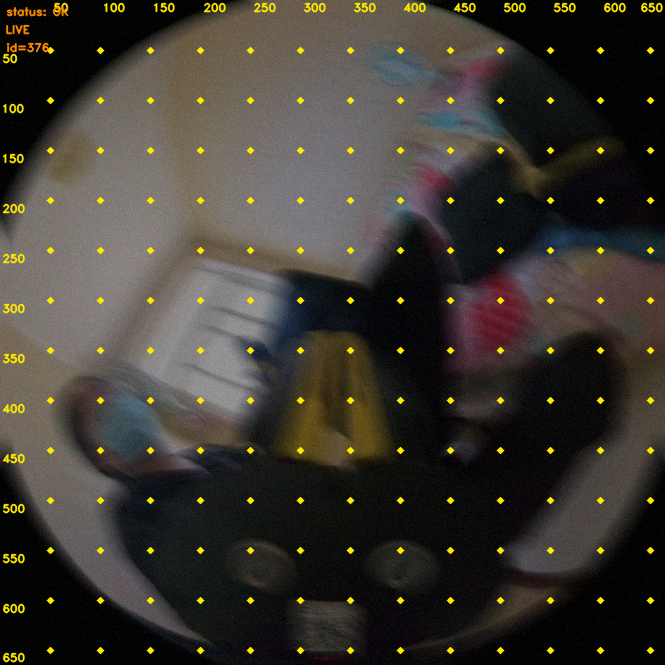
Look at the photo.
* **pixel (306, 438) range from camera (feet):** 0.2
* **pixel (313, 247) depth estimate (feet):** 8.6
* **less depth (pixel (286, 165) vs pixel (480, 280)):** pixel (480, 280)
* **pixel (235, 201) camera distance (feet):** 6.9
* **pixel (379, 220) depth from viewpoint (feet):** 6.1
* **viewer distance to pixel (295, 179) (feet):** 5.7
